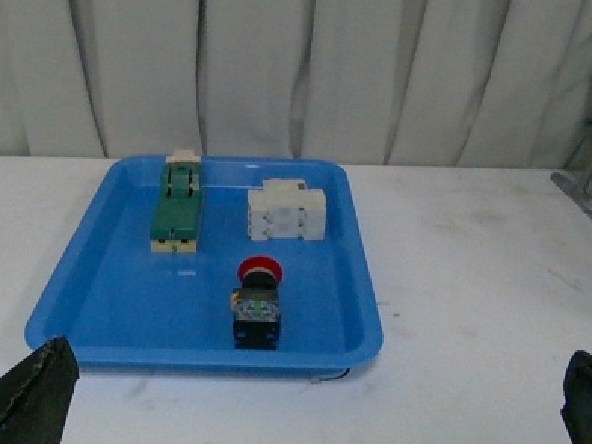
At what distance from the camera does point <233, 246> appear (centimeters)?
58.2

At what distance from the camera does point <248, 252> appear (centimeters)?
57.4

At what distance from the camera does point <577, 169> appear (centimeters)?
75.4

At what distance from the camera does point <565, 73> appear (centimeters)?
67.8

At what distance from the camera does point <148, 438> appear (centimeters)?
38.8

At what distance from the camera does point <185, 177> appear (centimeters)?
61.2

